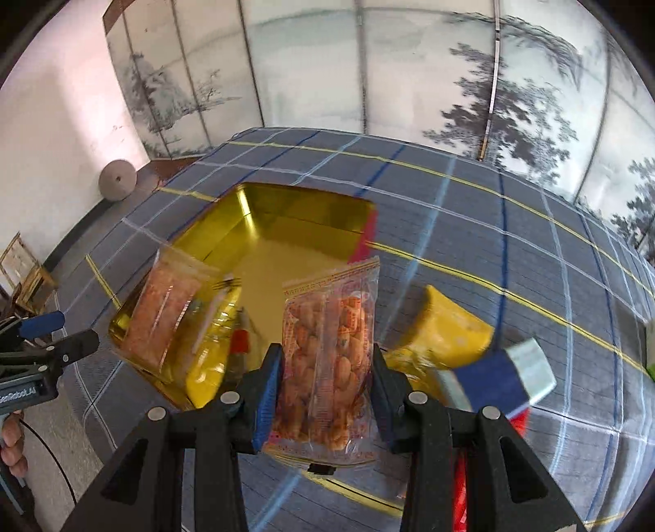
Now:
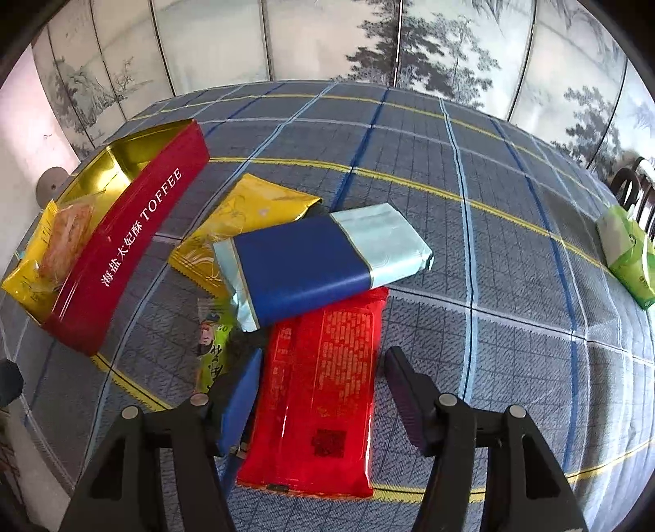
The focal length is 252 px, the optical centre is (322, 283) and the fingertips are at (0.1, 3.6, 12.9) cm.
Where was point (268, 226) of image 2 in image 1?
[471, 359]
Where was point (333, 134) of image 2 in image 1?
[478, 240]
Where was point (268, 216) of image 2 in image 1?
[464, 346]
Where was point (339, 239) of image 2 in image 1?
[515, 376]
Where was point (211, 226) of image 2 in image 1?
[419, 346]
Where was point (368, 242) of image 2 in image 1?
[528, 377]
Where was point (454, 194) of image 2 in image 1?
[564, 320]
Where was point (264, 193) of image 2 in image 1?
[456, 318]
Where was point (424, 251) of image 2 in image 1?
[552, 382]
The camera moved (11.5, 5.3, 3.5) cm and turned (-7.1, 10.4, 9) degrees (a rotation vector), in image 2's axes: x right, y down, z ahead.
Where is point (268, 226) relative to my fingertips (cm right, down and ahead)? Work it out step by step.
Same point in image 1: (471, 359)
Lens distortion: too large to triangulate
Depth by eye ≈ 15.0 cm
Right of the camera = (x − centre x) × depth ÷ focal length = (268 − 322) × 15.0 ÷ 252 = -3.2 cm
Down from the camera = (y − centre y) × depth ÷ focal length = (226 − 283) × 15.0 ÷ 252 = -3.4 cm
Offset = (right, down, depth) − fingertips = (-3.2, -3.4, 15.0) − (0.1, 3.6, 12.9) = (-3.3, -7.0, 2.1) cm
If I closed now, would that point be between the fingertips? no
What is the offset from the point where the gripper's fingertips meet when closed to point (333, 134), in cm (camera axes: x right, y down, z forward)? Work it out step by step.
Same point in image 1: (478, 240)
Lens distortion: too large to triangulate
Depth by eye ≈ 24.3 cm
Right of the camera ≈ 1.2 cm
Down from the camera ≈ -16.4 cm
Offset = (right, down, depth) − fingertips = (1.2, -16.4, 24.3) − (0.1, 3.6, 12.9) = (1.1, -20.0, 11.4) cm
If I closed now, would that point be between the fingertips? no
